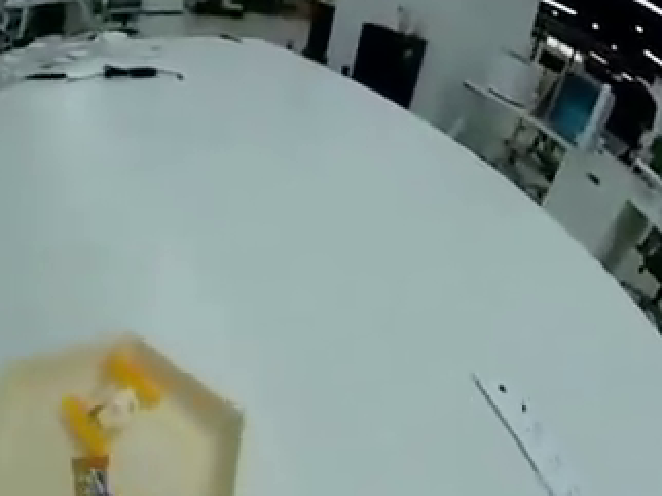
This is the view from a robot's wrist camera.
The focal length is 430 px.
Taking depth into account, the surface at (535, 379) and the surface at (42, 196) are 67 cm apart.
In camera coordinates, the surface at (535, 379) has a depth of 47 cm.
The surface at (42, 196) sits 49 cm from the camera.
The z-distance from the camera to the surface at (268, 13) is 605 cm.
